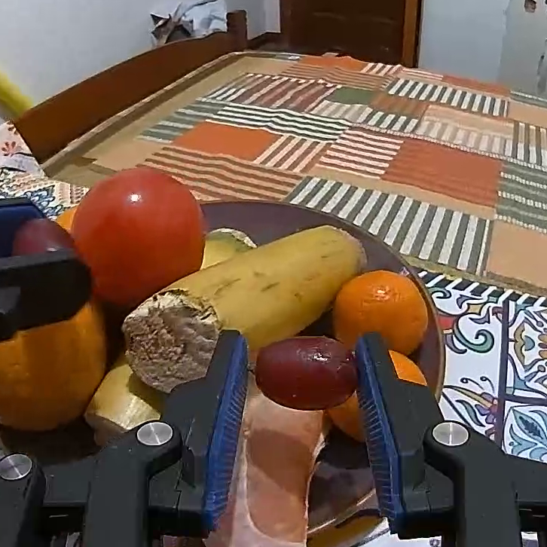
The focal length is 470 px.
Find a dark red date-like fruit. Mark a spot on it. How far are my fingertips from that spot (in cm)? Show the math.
Where the fingertips would meet: pixel (299, 363), depth ≈ 12.9 cm
Dark red date-like fruit: pixel (303, 371), depth ≈ 11.0 cm
Forward = object depth - fingertip depth = 11.0 - 12.9 = -1.9 cm
Right of the fingertips ≈ 0.1 cm
Down from the fingertips ≈ -0.3 cm
Distance = √(forward² + right² + down²) = √((-1.9)² + 0.1² + (-0.3)²) = 1.9 cm
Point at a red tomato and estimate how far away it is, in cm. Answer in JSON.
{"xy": [135, 228], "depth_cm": 14.1}
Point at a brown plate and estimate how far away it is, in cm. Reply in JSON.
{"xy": [340, 484], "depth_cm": 13.3}
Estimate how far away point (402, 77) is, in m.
1.105
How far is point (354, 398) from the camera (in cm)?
13.8
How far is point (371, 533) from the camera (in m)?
0.137
